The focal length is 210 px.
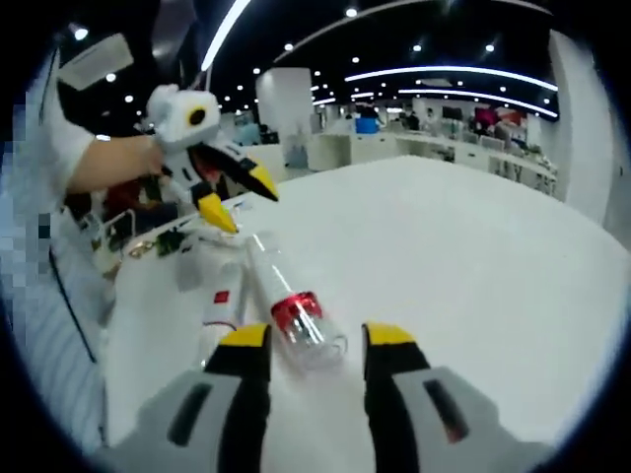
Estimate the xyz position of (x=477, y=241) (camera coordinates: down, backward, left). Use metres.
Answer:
(0.010, -0.245, -0.245)

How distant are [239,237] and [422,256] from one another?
0.899 feet

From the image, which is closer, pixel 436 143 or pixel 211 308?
pixel 211 308

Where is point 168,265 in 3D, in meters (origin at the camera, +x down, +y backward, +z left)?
(0.049, -0.268, 0.237)

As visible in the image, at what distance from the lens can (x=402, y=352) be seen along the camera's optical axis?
7.2cm

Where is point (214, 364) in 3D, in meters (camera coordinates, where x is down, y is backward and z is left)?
(0.055, -0.067, 0.043)

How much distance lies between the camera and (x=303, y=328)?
12.9 centimetres

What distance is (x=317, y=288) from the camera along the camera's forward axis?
0.212 metres

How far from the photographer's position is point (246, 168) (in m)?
0.226

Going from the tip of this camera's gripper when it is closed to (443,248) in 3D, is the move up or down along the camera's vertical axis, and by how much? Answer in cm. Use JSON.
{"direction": "up", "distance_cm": 3.7}

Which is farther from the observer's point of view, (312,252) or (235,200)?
(235,200)

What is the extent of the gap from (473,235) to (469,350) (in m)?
0.213

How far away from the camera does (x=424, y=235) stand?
10.98 inches

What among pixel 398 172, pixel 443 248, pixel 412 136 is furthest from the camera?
pixel 412 136

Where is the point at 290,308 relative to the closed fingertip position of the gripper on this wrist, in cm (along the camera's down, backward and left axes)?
(-0.2, -1.4, 3.0)

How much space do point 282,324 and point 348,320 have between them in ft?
0.210

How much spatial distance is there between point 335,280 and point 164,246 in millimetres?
321

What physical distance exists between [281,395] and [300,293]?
0.083 m

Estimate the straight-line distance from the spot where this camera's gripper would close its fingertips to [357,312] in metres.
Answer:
0.060

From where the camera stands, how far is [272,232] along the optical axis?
0.329 m

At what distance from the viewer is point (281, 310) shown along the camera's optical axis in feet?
0.469

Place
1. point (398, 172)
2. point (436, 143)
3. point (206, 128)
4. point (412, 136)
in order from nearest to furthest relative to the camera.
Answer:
point (206, 128) < point (398, 172) < point (436, 143) < point (412, 136)

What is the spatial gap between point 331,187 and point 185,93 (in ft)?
1.280

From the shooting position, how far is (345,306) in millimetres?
186

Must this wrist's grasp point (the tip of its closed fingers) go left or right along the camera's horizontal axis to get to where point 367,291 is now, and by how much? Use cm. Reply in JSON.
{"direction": "right", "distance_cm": 4.0}

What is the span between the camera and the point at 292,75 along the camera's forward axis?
3458 mm

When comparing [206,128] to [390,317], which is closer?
[390,317]
